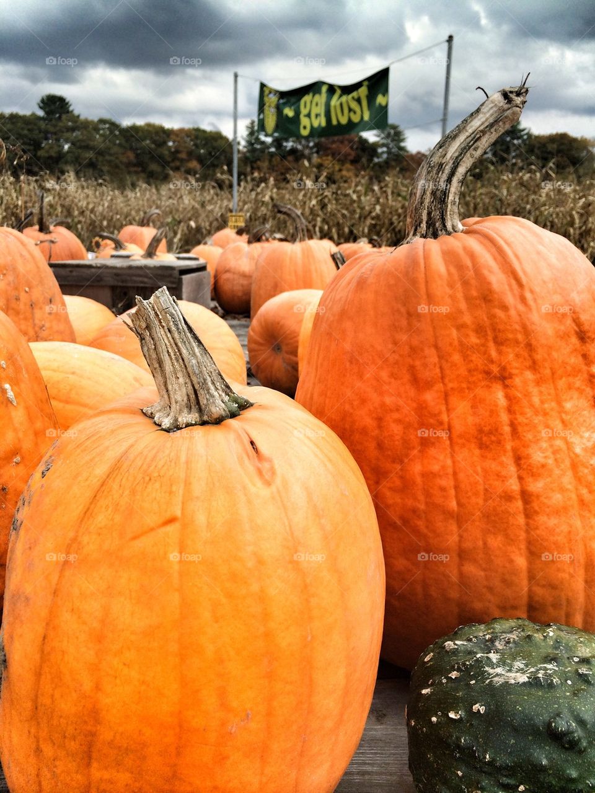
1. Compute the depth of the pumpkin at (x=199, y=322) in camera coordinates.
It's about 165.1 centimeters away.
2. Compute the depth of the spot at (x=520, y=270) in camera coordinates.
It's about 109.5 centimeters away.
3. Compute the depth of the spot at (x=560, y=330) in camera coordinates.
It's about 109.5 centimeters away.
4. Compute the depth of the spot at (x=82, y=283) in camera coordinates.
It's about 211.8 centimeters away.
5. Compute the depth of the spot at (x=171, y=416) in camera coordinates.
It's about 99.5 centimeters away.
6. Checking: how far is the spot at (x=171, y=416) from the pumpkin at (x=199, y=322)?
About 67.6 centimeters apart.
